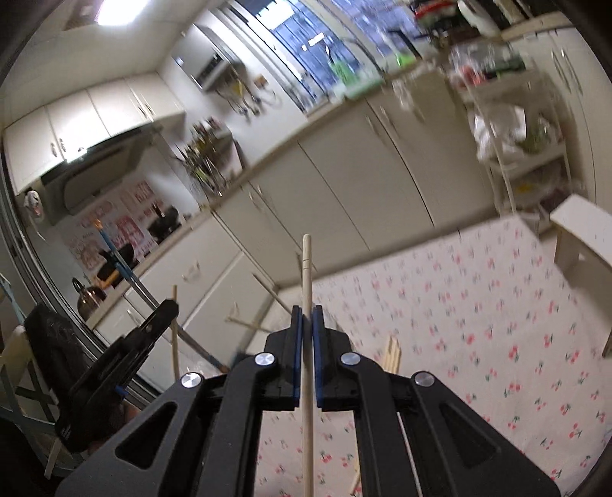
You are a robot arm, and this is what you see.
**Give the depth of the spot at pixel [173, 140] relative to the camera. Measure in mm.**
1683 mm

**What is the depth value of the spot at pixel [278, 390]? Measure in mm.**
72 mm

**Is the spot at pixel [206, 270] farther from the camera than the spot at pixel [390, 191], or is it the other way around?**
The spot at pixel [206, 270]

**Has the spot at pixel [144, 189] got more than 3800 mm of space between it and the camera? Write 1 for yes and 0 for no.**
0

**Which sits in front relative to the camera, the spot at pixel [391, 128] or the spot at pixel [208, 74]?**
The spot at pixel [391, 128]

